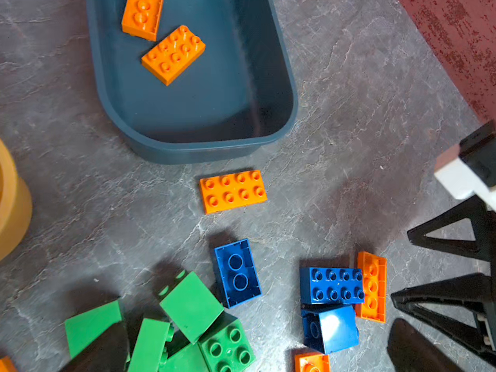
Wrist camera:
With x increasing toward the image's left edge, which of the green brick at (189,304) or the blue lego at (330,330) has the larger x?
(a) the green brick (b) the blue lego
a
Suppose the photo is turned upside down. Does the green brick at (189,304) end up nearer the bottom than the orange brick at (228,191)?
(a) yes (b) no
b
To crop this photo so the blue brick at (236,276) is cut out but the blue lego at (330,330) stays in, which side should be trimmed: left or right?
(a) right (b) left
b
